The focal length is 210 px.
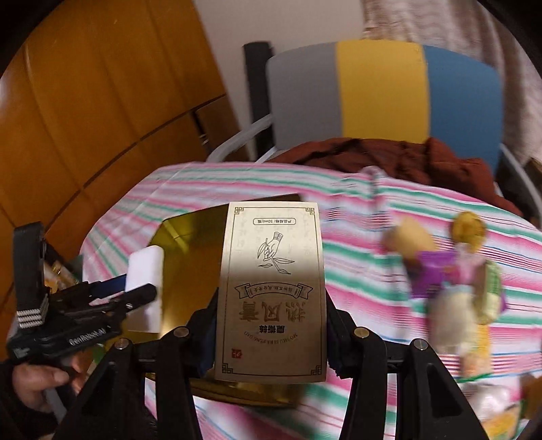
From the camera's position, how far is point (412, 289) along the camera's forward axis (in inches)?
8.01

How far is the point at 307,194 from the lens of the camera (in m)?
0.386

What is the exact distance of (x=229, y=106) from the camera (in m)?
1.278

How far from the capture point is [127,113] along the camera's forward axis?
0.716 metres

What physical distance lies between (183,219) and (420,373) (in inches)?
15.52

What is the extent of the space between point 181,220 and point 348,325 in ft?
1.183

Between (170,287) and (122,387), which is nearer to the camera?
(122,387)

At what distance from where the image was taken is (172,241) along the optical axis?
0.384 meters

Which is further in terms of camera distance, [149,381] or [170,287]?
[170,287]

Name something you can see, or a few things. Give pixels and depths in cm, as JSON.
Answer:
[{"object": "gold carton", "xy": [271, 291], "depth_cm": 9.4}, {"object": "striped bench", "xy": [356, 278], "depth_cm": 24.3}]

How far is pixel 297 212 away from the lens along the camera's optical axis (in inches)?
4.38

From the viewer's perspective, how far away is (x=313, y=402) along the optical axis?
6.08 inches

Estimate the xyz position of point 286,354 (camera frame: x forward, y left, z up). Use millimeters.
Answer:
(81, -7, -52)

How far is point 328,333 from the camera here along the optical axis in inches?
3.23

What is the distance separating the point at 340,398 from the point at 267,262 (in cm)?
16.9

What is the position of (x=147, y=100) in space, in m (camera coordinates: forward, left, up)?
(0.776, 0.642, 0.721)

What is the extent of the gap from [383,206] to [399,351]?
27.3cm
